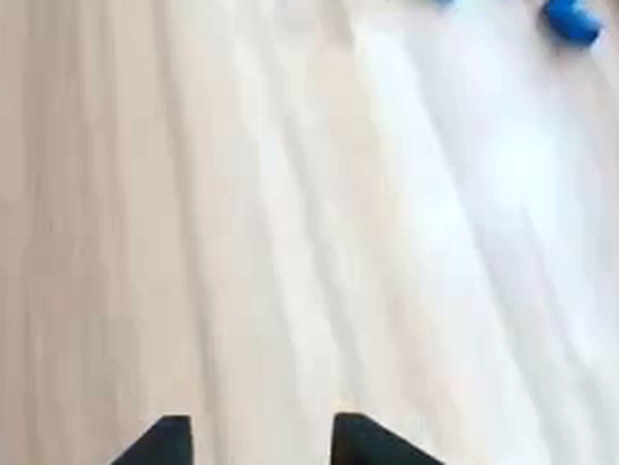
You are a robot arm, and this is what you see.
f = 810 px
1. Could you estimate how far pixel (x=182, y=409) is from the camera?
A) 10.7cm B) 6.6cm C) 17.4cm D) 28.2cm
C)
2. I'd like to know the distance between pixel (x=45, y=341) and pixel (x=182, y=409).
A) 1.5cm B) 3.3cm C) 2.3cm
B)
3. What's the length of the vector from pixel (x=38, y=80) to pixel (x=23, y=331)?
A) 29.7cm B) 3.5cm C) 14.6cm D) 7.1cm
D)
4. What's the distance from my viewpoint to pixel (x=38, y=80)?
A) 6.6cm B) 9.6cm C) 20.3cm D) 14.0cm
C)
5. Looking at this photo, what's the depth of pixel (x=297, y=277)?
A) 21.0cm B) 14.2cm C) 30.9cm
A)
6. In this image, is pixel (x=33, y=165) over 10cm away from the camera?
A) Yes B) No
A)
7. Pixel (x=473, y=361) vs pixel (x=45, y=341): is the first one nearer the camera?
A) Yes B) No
B)
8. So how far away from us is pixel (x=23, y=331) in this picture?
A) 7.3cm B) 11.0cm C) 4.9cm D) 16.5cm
D)
